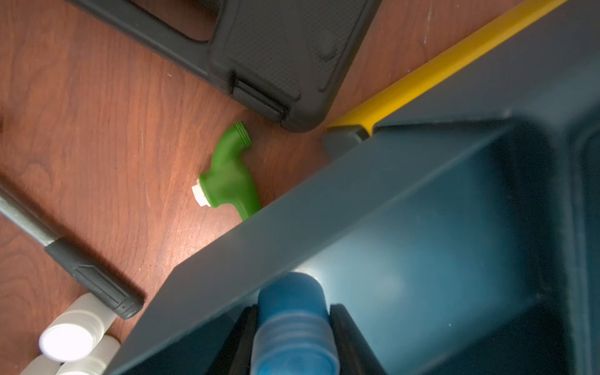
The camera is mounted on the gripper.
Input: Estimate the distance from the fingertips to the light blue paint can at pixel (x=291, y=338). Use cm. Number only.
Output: 3.1
